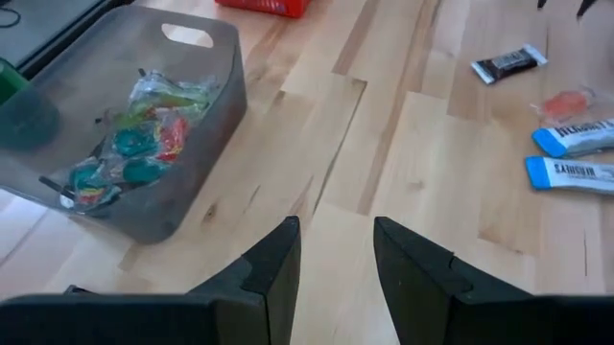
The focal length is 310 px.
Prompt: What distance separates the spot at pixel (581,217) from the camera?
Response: ~253 mm

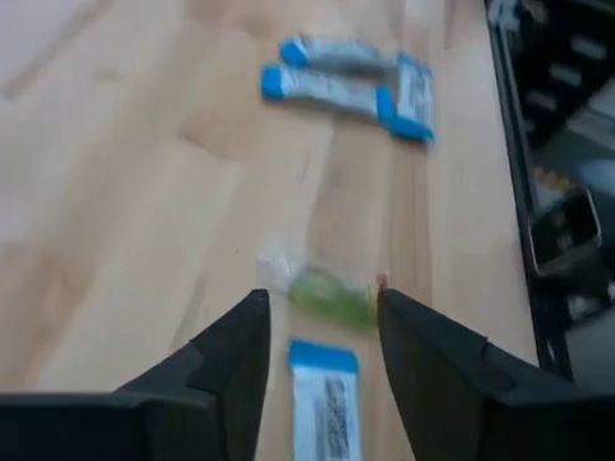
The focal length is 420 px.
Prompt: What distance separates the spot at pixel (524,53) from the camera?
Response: ~576 mm

